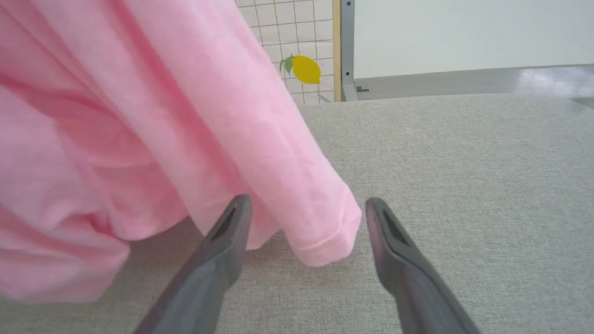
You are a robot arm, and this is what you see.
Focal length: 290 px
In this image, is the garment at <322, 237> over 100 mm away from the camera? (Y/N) Y
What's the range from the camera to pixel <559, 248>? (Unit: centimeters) 20.0 cm
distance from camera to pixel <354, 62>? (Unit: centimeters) 102.3 cm
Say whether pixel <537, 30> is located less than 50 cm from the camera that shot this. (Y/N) N
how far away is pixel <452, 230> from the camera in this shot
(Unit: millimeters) 216 mm
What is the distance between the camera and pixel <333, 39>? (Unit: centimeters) 80.3 cm
